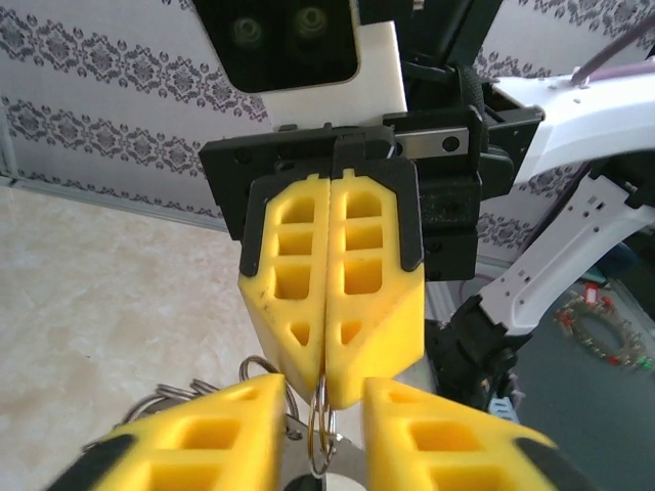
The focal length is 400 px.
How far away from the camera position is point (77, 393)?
431mm

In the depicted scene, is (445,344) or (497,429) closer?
(497,429)

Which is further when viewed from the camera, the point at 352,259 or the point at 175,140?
the point at 175,140

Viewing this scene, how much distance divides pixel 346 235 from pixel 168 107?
2.067ft

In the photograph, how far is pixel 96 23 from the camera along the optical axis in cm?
56.5

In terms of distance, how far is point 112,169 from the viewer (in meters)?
0.716

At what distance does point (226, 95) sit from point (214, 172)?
540 millimetres

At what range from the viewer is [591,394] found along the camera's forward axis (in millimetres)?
642

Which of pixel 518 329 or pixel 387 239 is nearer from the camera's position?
pixel 387 239

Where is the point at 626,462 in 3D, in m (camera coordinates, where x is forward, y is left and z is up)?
(0.562, -0.432, -0.302)

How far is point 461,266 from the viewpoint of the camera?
0.540 feet

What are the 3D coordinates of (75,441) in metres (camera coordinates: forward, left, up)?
(0.397, 0.245, -0.192)

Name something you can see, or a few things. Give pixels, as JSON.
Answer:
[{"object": "small silvery split ring", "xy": [320, 435]}]

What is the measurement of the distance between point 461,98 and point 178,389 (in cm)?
42.7

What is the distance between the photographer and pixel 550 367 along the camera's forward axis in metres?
0.664

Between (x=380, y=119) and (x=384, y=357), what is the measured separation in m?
0.093

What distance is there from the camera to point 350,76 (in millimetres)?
124

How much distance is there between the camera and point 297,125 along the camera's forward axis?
15.7cm
